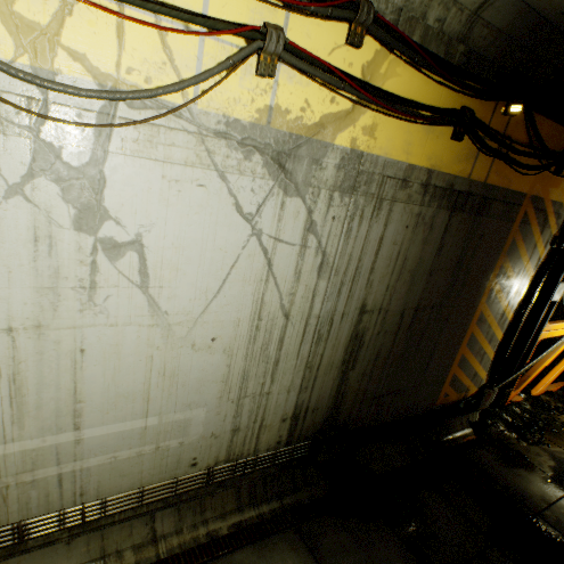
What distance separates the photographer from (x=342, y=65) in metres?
3.88

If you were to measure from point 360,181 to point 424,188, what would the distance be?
1.19 metres

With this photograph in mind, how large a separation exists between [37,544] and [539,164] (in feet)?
29.7

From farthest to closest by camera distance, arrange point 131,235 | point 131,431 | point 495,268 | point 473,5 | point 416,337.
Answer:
point 495,268 → point 416,337 → point 473,5 → point 131,431 → point 131,235

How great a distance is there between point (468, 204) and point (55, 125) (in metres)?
5.55

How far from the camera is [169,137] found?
3193 mm

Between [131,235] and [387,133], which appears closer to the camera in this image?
[131,235]

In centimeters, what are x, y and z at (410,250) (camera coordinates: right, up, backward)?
(186, 45, -554)

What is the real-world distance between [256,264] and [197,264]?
715 mm

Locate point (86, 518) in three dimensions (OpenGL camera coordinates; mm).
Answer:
(-2380, -2873, -4087)

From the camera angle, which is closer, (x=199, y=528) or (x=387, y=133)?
(x=387, y=133)

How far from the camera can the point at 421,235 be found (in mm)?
5548

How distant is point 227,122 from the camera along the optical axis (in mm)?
3429

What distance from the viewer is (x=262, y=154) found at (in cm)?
373

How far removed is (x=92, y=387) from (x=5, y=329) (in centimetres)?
102

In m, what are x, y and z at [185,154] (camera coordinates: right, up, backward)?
(-0.89, 1.15, -3.32)

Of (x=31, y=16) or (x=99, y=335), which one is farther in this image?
(x=99, y=335)

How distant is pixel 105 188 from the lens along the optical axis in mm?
3047

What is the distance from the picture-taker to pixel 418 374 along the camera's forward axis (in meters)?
7.05

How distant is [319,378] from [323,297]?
1388mm

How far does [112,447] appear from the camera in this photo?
396 centimetres

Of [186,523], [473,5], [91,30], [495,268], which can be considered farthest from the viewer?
[495,268]

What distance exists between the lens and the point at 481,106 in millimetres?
5224
